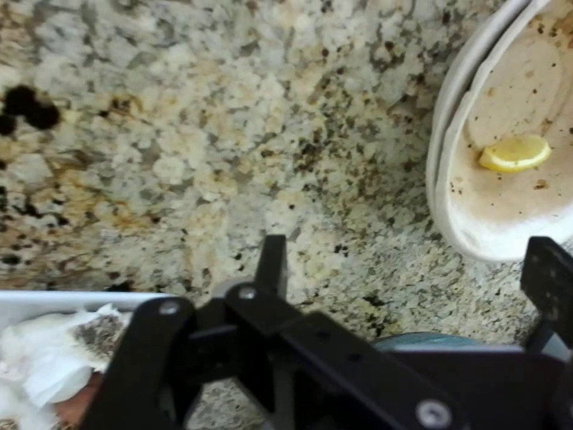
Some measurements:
How long is the lemon wedge in actual size (millimetres)? A rough figure will do. Leave out the unit.
56
Could you estimate how far the lemon wedge is from the camera (millimetres)? A rough figure will do. Leave out the unit.
324
How wide must the gripper open to fit around the lemon wedge (millimetres)? A rough figure will do. Leave out the unit.
27
